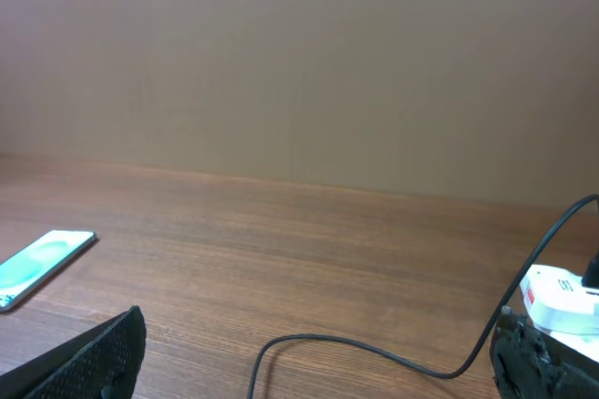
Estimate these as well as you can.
Question: Give me the fingertip distance to the phone at (1, 288).
Answer: That's about 44.3 cm.

